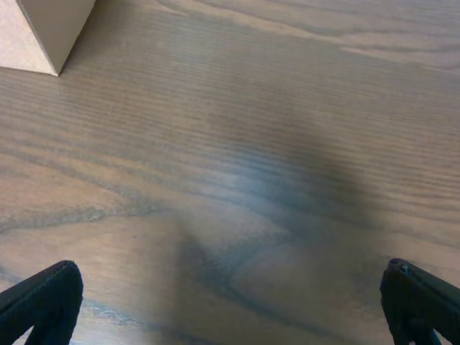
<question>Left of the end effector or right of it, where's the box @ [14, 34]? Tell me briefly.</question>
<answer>Left, no doubt.</answer>
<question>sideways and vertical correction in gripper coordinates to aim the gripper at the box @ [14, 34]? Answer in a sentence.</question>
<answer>The gripper should go 5.6 inches left and 2.7 inches up.</answer>
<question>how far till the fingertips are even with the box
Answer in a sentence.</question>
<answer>I'd say 6.0 inches.</answer>
